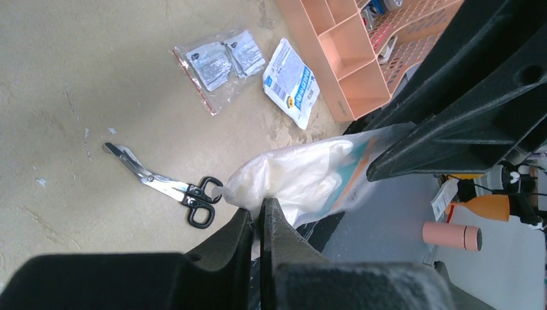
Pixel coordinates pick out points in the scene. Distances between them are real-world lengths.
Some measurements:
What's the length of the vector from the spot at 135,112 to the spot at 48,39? approximately 9.0cm
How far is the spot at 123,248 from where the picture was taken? approximately 27.6cm
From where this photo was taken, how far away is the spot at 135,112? approximately 28.8cm
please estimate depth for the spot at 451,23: approximately 14.2cm
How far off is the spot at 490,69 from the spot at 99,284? approximately 18.8cm
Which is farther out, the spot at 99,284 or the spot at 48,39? the spot at 48,39
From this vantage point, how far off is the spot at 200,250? approximately 8.2cm
